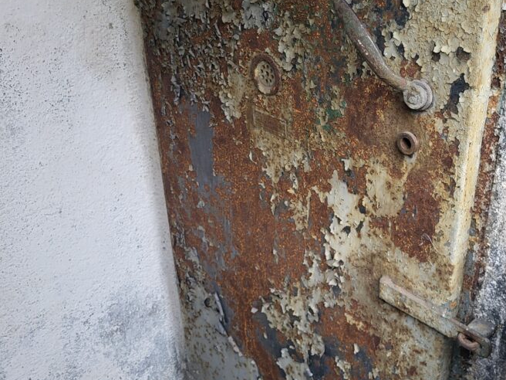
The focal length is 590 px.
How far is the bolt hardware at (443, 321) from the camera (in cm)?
97.5
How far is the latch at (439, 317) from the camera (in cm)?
97.5
